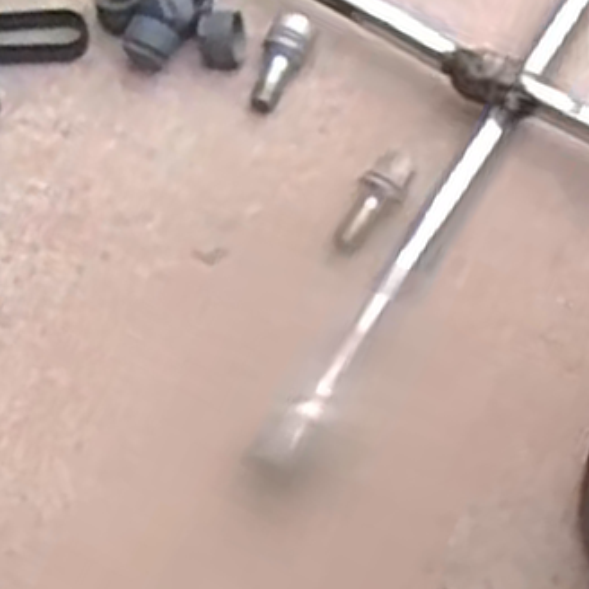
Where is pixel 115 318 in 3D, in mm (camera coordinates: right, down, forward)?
(-81, 11, 608)

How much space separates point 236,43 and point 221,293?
0.139 metres

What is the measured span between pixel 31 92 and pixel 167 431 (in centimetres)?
18.5

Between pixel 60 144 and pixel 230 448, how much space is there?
6.76 inches

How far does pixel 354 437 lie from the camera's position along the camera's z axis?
23.31 inches

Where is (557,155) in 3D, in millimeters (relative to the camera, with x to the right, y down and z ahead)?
(122, -65, 643)

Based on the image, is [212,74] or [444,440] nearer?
[444,440]

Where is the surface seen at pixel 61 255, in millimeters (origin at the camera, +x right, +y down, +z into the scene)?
(-107, -18, 618)

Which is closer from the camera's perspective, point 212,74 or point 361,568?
point 361,568

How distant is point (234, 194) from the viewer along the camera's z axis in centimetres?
64.2

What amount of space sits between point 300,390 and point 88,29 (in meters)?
0.213

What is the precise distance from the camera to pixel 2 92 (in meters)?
0.645

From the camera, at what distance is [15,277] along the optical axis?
0.611 meters

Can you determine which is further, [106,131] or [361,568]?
[106,131]

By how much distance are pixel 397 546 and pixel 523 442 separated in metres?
0.073

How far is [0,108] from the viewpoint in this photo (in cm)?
64.2

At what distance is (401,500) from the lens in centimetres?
57.8

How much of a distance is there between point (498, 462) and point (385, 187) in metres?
0.136

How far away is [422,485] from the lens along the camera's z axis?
582 mm

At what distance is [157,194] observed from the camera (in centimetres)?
63.8

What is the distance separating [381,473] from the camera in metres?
0.584
